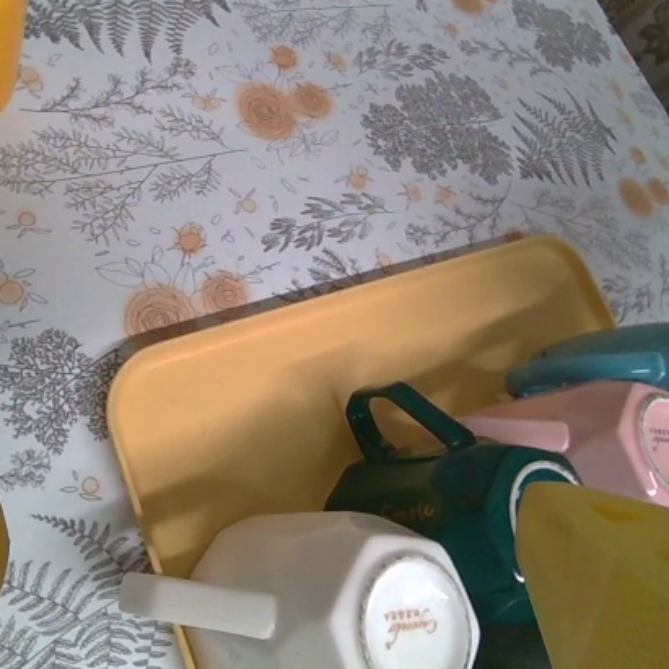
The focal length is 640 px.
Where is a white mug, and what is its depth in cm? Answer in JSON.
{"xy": [326, 599], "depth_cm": 20.7}
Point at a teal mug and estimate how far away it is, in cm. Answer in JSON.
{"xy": [627, 363], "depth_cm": 35.1}
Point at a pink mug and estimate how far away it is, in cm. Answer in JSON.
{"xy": [603, 437], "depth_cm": 29.4}
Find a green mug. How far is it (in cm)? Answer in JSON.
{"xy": [441, 485], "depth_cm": 26.5}
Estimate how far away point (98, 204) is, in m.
0.35
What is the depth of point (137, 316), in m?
0.34
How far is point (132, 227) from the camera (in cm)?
35.6
